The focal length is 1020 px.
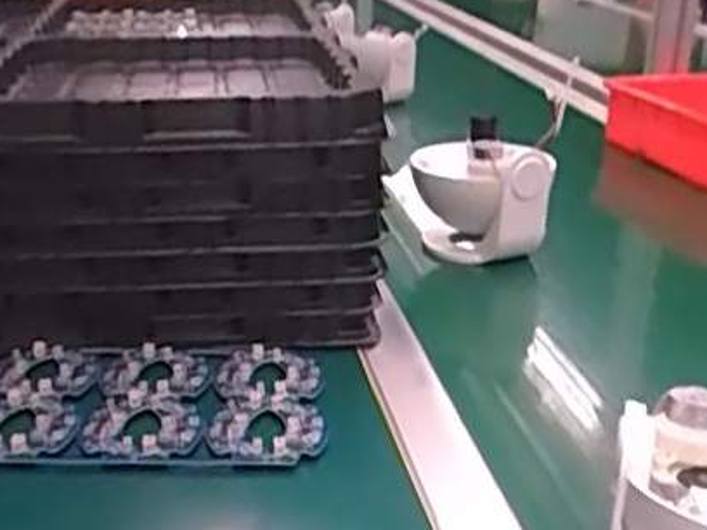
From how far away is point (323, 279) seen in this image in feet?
2.22

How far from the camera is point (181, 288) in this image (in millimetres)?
663

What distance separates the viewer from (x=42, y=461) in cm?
54.0

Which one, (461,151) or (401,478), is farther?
(461,151)

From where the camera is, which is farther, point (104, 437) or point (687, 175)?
point (687, 175)

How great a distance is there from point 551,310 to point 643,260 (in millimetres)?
148

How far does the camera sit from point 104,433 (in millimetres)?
559

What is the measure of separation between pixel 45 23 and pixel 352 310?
50.3cm

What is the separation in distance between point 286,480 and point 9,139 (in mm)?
272

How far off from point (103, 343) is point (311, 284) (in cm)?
14.2

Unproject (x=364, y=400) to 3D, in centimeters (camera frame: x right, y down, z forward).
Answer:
(0.7, 8.3, 62.1)

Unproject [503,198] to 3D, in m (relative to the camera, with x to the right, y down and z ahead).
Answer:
(0.121, -0.054, 0.840)

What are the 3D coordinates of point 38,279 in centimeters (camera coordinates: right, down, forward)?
(-20.1, 0.9, 64.4)

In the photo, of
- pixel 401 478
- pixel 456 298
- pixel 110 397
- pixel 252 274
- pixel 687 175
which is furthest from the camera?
pixel 687 175

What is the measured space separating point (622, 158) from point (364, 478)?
0.84 metres

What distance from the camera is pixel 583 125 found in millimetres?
1382

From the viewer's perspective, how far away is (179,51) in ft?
2.99

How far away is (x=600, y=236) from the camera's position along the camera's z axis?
4.882 ft

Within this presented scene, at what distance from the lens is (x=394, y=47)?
1.51 metres

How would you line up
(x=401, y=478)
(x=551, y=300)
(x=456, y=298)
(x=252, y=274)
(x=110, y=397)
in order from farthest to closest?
(x=551, y=300) → (x=456, y=298) → (x=252, y=274) → (x=110, y=397) → (x=401, y=478)

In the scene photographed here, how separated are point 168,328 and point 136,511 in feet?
0.61

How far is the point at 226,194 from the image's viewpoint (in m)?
0.65

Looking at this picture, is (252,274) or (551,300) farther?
(551,300)
